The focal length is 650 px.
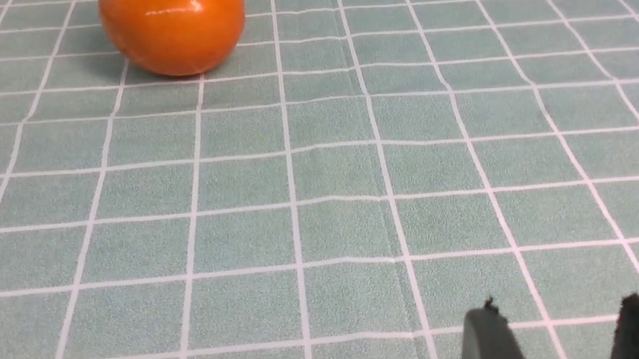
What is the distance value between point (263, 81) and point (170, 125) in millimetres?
67

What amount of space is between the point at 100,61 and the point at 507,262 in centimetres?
28.3

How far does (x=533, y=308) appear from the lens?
26.5 cm

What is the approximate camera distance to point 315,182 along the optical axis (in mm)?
325

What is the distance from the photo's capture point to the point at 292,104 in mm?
376

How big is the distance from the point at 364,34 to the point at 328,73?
5.2 centimetres

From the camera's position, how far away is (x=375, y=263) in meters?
0.285

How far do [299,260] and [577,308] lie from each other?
0.378 ft

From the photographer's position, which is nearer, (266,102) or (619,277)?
(619,277)

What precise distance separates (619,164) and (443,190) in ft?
0.295

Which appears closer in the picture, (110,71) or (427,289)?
(427,289)

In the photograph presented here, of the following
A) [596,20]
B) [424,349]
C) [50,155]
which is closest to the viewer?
[424,349]

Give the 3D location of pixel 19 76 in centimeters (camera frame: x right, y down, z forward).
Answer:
(-18.8, -6.5, 40.8)

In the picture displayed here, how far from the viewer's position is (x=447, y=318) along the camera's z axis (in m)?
0.262

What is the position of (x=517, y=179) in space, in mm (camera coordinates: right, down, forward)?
(97, 0, 325)

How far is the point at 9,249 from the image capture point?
29.7cm

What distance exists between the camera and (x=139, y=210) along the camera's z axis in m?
0.315

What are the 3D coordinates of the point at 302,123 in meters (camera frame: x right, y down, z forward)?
(-0.010, -0.031, 0.362)

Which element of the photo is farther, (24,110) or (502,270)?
(24,110)

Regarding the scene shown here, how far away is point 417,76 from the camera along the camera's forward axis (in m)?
0.396

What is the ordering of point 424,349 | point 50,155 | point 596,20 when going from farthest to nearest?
point 596,20, point 50,155, point 424,349

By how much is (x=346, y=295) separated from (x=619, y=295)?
0.110 meters

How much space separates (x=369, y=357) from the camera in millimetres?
248
